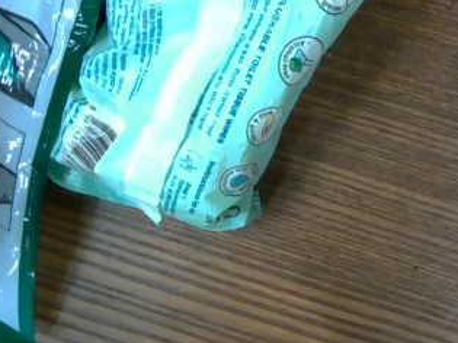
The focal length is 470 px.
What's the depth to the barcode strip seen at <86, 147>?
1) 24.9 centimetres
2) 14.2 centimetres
2)
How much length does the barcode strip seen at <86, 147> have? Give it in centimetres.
1.7 centimetres.
